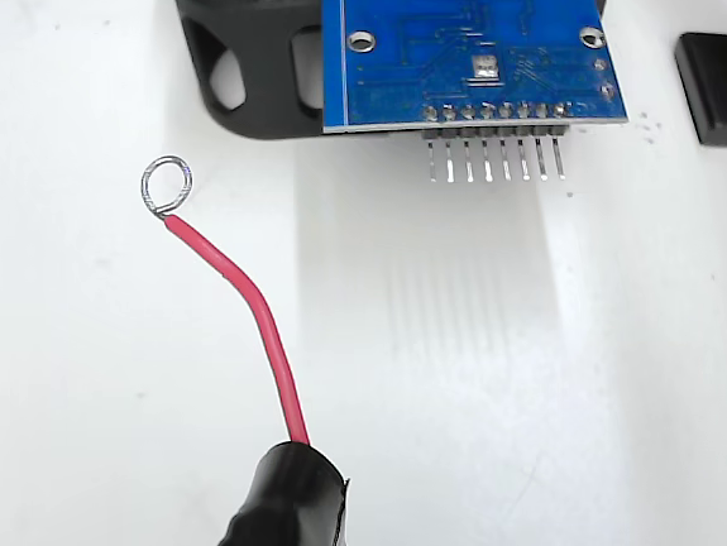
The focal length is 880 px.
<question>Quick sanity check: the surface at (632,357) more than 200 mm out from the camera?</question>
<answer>yes</answer>
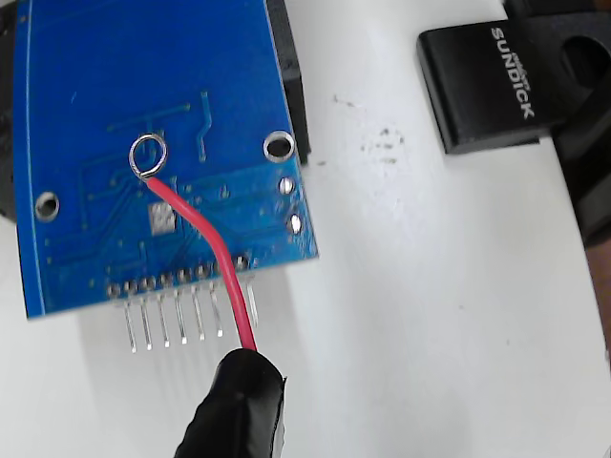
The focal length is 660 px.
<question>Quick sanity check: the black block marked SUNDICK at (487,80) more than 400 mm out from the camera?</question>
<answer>no</answer>
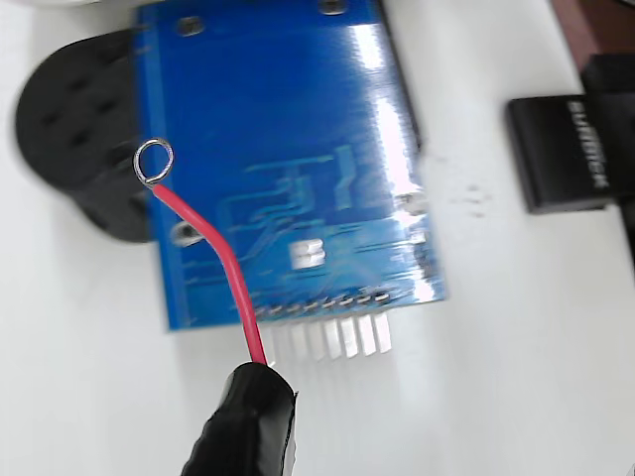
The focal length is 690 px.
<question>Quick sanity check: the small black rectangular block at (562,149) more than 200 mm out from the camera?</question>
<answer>yes</answer>
